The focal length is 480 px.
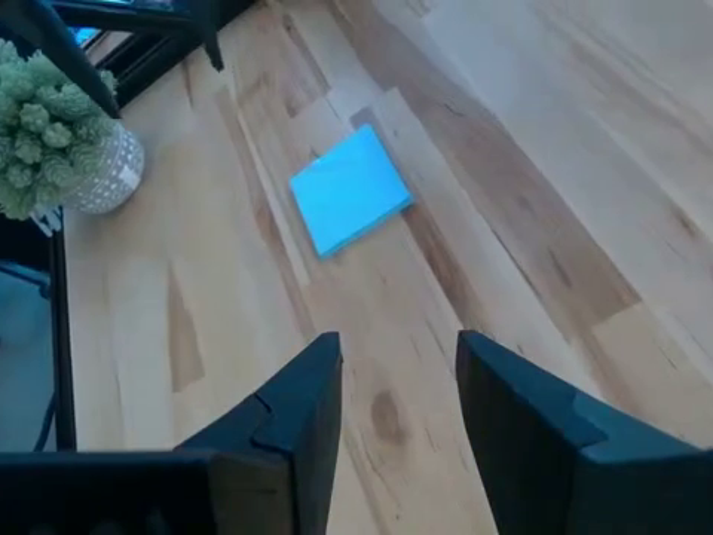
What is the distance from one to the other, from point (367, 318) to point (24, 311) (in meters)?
2.10

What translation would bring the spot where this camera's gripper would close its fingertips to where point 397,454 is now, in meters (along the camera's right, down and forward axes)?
(0.011, 0.085, 0.159)

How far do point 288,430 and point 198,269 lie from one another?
34.7 centimetres

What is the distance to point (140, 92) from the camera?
0.53m

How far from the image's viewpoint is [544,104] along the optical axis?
12.16 inches

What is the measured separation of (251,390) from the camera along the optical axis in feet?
1.06

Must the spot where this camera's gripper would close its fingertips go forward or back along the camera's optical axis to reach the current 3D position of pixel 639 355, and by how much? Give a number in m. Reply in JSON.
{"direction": "forward", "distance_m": 0.126}

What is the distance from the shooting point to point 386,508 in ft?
0.85

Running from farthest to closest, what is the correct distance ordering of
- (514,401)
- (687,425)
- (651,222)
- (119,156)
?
1. (119,156)
2. (651,222)
3. (687,425)
4. (514,401)

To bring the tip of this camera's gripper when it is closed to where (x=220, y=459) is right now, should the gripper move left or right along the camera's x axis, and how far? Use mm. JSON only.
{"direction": "left", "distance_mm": 22}

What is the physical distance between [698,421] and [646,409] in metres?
0.02

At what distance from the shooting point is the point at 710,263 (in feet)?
0.78

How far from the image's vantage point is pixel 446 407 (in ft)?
0.87

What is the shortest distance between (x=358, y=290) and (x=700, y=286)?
7.37 inches

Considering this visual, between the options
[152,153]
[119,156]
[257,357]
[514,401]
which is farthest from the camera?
[152,153]

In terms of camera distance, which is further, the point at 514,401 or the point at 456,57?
the point at 456,57

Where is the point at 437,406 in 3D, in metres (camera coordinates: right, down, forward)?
(0.045, 0.077, 0.268)

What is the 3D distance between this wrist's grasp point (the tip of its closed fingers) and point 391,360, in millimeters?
184

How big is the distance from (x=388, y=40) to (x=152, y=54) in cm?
27.4

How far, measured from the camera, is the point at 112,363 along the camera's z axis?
392mm

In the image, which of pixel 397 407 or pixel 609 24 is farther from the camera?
pixel 609 24

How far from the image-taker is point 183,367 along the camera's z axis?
1.173ft

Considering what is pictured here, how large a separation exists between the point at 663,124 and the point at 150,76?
48.5cm

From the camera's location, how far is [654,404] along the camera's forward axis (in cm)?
22.5

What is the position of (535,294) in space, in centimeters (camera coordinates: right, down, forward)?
(9.9, 1.5, 26.7)

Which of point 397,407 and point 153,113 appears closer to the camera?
point 397,407

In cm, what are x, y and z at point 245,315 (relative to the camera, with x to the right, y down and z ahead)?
(-8.0, 3.5, 35.0)
